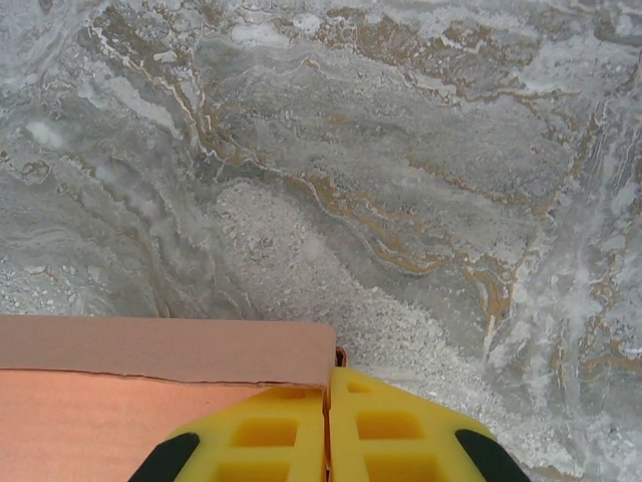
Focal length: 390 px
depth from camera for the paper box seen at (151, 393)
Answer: 95 mm.
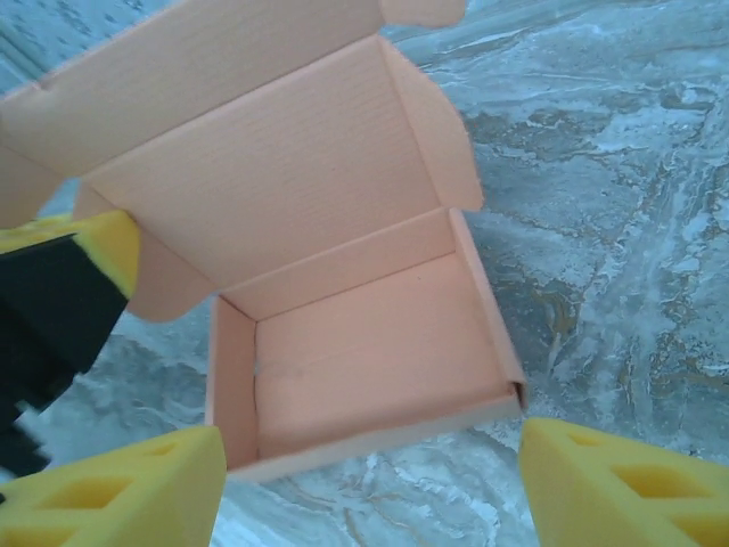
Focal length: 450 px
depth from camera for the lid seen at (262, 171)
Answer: 202 mm.
